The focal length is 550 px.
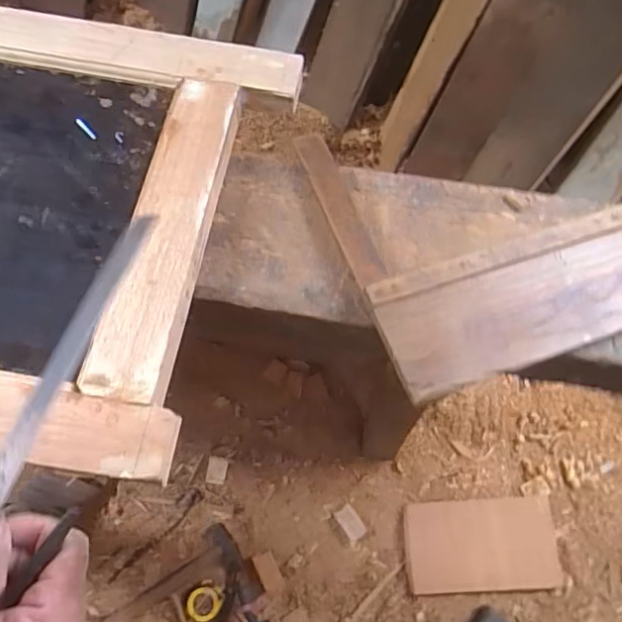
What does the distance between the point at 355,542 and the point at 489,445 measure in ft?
1.00

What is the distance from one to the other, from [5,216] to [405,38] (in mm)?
766

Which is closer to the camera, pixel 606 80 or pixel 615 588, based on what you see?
pixel 606 80

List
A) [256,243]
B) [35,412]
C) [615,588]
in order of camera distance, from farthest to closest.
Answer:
1. [615,588]
2. [256,243]
3. [35,412]

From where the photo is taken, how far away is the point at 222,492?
1041 millimetres

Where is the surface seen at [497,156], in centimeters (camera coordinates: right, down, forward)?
(32.0, -26.4, 94.7)

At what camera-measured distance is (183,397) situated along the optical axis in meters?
1.08

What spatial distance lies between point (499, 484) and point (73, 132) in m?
0.91

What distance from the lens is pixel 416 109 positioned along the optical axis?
1.01 meters

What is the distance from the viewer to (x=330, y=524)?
102.0 cm

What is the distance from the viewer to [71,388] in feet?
1.52

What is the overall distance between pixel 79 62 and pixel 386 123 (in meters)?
0.62

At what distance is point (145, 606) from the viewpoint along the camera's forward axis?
97.0 centimetres

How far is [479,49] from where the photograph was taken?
890 millimetres

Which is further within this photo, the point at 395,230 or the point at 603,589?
the point at 603,589

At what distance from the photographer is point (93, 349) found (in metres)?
0.47

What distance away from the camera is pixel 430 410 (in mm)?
1018

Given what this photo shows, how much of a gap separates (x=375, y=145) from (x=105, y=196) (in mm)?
664

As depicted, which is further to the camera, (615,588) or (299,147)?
(615,588)

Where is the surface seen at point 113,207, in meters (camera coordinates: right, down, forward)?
(-0.195, -0.102, 0.546)

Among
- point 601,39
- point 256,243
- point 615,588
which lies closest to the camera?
point 256,243

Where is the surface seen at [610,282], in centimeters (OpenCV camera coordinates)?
(29.2, -2.8, 53.8)

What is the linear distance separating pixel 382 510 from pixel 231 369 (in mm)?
392
